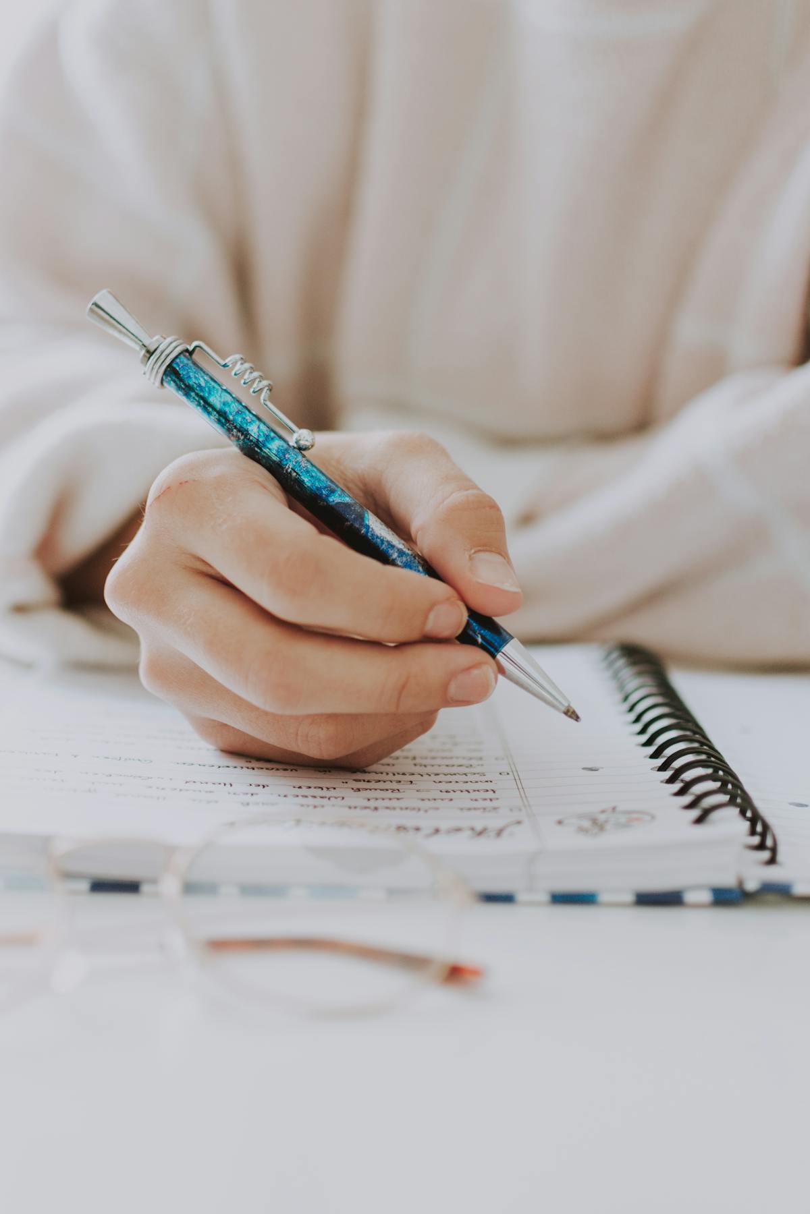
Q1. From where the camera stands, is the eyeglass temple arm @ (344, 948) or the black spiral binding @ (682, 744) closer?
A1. The eyeglass temple arm is closer.

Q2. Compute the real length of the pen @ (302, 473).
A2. Around 13.5 cm, longest side.

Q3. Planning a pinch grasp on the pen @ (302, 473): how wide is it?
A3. Best guess: 1.3 cm.

